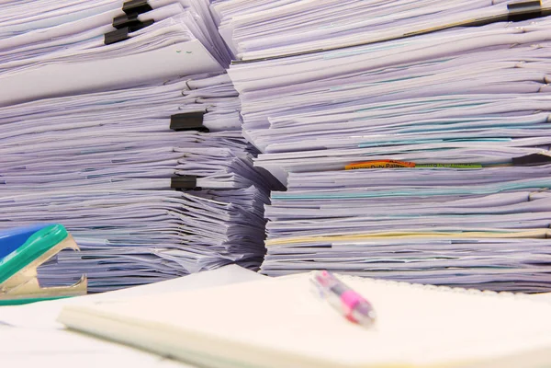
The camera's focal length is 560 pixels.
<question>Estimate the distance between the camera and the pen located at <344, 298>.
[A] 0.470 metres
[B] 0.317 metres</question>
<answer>A</answer>
